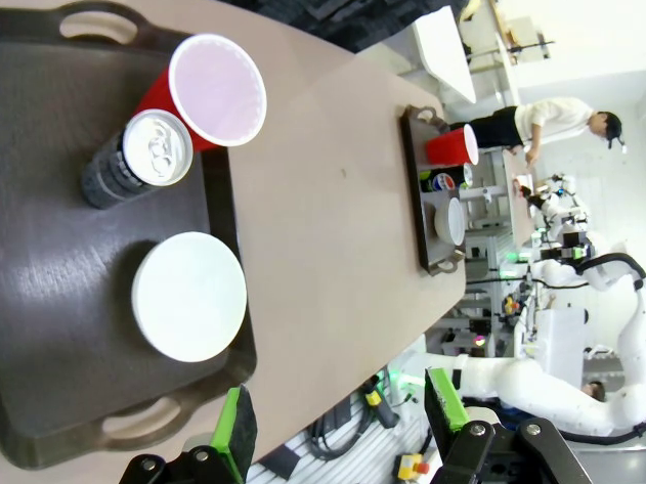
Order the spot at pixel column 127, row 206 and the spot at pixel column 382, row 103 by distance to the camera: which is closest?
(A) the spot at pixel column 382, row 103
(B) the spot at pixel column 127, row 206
B
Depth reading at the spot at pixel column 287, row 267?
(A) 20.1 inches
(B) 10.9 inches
A
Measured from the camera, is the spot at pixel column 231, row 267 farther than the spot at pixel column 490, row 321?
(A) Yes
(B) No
B
